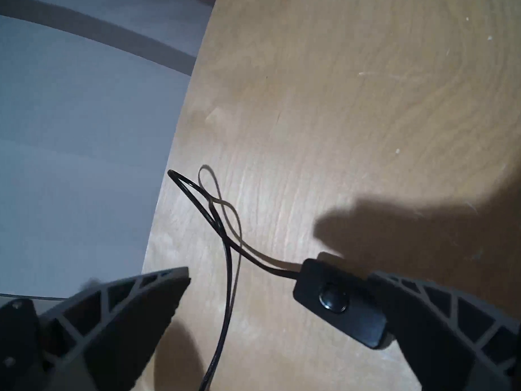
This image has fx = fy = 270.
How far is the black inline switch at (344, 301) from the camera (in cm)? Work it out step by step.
Actual size ~ 2.7 cm
Edge pixels: (331, 324), (359, 278)
Size in the image = sqrt((359 - 331)**2 + (324 - 278)**2) = 54 px
Distance from the camera = focal length * actual size / size in the image = 270 * 2.7 / 54 = 13.5 cm
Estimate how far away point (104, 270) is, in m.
1.451
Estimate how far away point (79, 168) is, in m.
1.281
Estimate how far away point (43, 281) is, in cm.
127.0
